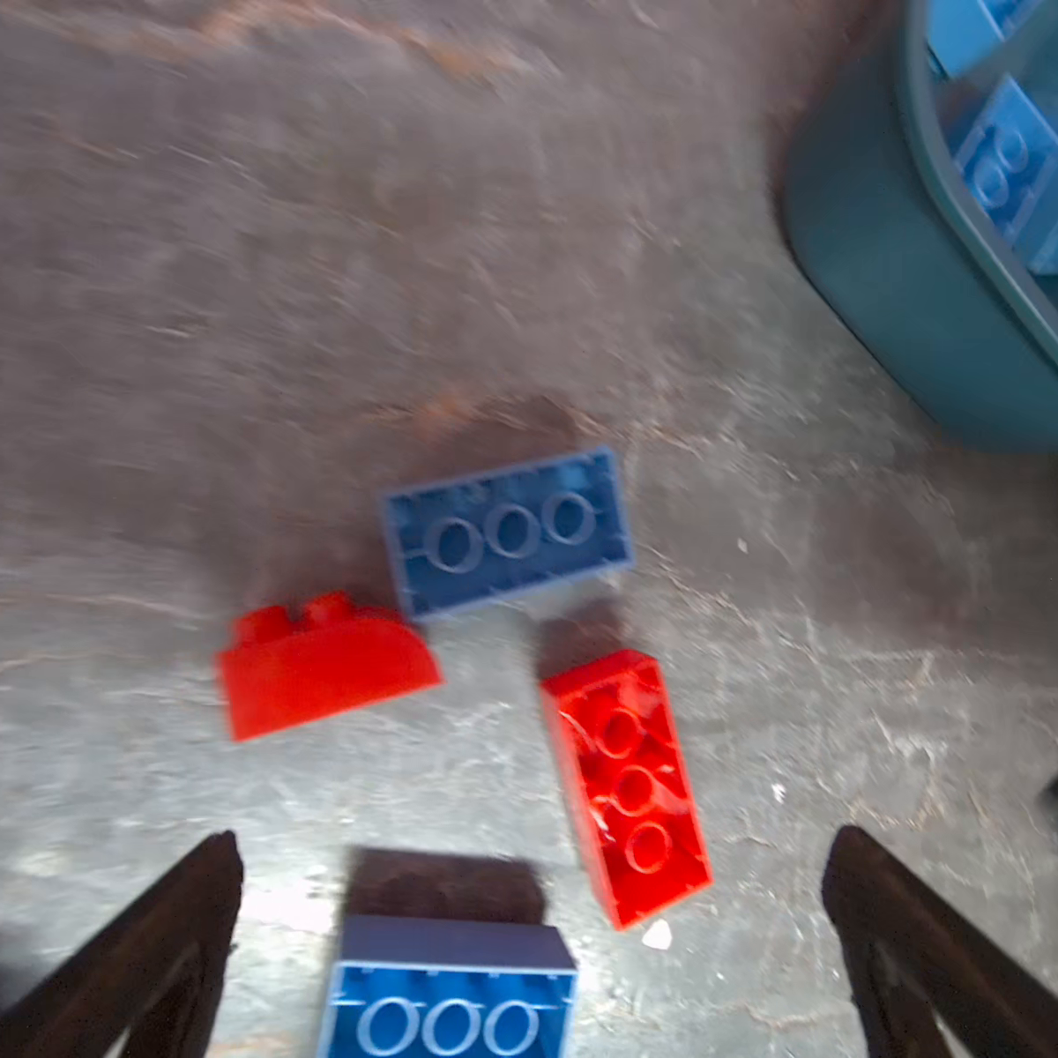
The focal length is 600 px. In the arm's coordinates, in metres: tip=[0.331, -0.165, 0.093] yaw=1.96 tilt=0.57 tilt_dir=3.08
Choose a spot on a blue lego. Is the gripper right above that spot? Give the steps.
Blue lego: at (495, 534)
Where the gripper would land: (450, 722)
Offset right in the picture ≈ 0.009 m
Offset up in the picture ≈ 0.050 m
Picture right, in the arm's axes = (cos(yaw), sin(yaw)) = (cos(1.96), sin(1.96)) = (-0.379, 0.925)
Picture up, in the arm's axes = (-sin(yaw), cos(yaw)) = (-0.925, -0.379)
Move = offset right × picture right + offset up × picture up = 0.009 × (-0.379, 0.925) + 0.050 × (-0.925, -0.379) = (-0.050, -0.011) m
Goal = tip + move = (0.331, -0.165) + (-0.050, -0.011) = (0.281, -0.176) m
Length of the move = √((-0.050)² + (-0.011)²) = 0.051 m
Lined up (within 0.02 m)? 0.051 ≥ 0.02, so no
